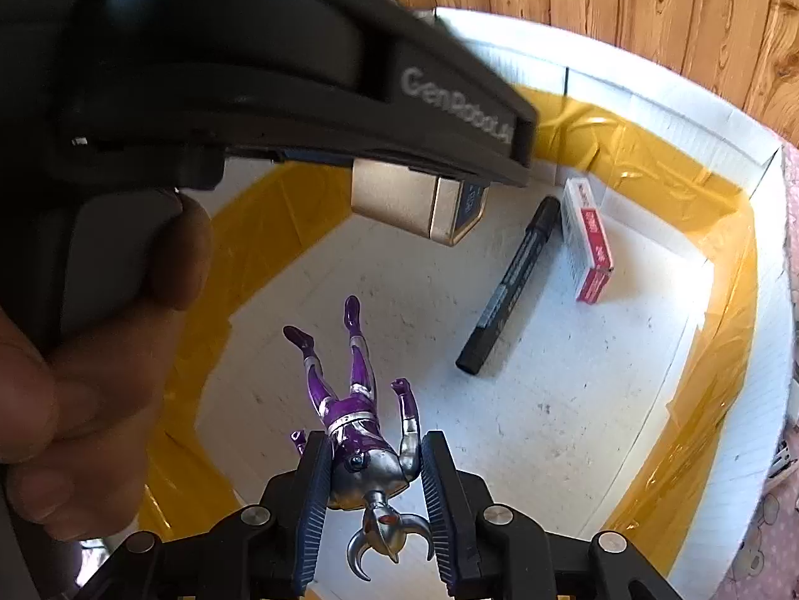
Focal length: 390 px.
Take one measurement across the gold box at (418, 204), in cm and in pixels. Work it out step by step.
Physical size ≈ 5.9 cm
Endpoints: (351, 189), (480, 219)
Apparent size = √((480 - 351)² + (219 - 189)²) = 132 px
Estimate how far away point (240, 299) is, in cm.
21.2
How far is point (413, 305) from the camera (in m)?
0.233
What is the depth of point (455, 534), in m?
0.073
